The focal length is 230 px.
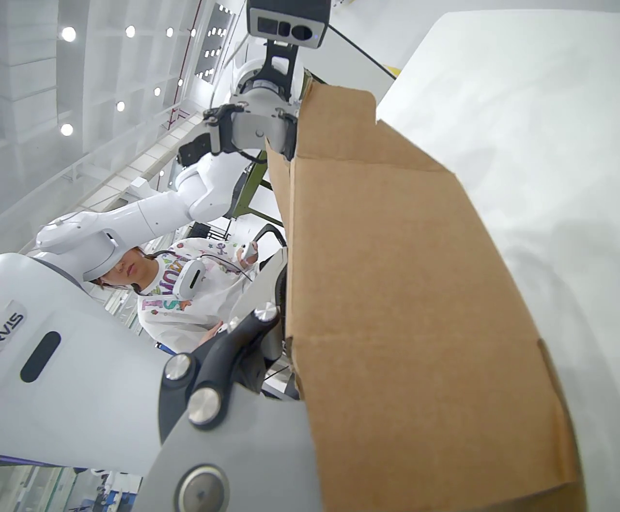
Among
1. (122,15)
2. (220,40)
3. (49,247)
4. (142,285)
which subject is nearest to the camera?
(49,247)

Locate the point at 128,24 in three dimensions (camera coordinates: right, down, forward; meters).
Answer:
(-3.331, -4.207, 3.985)

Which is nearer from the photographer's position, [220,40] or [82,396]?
[82,396]

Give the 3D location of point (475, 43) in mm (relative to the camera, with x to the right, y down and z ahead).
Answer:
(258, -299, 311)

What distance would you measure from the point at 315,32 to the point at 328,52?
1410 millimetres

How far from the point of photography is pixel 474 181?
254 millimetres

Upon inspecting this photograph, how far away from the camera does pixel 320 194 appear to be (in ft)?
0.311

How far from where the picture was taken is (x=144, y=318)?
81.7 centimetres

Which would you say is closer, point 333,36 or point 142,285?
point 142,285

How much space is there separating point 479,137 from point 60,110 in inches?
244.11

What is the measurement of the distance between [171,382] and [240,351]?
0.069 feet

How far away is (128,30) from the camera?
13.386 ft

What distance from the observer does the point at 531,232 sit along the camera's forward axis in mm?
188

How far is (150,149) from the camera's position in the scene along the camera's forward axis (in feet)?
19.707

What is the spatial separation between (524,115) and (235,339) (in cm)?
33.8

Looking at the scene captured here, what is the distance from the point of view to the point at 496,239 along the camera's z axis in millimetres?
213

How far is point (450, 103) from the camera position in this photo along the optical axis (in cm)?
32.5

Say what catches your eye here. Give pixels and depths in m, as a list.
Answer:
- carton [411, 290]: 0.071 m
